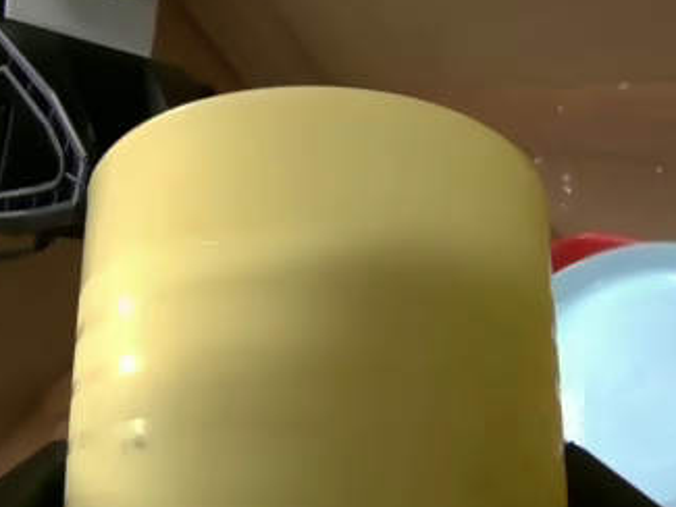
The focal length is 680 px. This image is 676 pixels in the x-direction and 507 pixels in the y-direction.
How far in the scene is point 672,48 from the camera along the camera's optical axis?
21.54 inches

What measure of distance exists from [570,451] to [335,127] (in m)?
0.05

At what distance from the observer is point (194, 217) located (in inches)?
2.86

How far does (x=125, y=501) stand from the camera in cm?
7.0

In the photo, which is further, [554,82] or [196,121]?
[554,82]

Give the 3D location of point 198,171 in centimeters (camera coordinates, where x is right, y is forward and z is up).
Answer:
(-1.5, 7.3, 0.9)

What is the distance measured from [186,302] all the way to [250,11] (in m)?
1.01

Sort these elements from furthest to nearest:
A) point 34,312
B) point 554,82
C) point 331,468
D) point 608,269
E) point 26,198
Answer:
point 34,312
point 554,82
point 608,269
point 26,198
point 331,468

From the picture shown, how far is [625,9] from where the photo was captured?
54.5cm

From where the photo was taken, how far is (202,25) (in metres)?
1.10

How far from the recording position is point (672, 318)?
0.42 m

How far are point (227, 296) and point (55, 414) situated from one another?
97.4 centimetres

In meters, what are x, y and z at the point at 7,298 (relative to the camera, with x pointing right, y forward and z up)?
(-0.454, 0.907, -0.061)

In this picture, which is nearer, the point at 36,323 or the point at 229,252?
the point at 229,252

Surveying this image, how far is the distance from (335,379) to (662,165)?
518mm

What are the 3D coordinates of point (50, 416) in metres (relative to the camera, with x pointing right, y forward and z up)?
(-0.405, 0.940, -0.230)

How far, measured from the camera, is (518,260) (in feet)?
0.27

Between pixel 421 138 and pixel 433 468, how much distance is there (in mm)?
35

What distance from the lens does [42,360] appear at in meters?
0.96

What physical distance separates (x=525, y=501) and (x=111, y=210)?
58mm

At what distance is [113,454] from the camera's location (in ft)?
0.24

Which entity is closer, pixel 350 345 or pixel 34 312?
pixel 350 345

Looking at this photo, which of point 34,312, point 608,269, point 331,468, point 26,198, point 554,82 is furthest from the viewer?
point 34,312
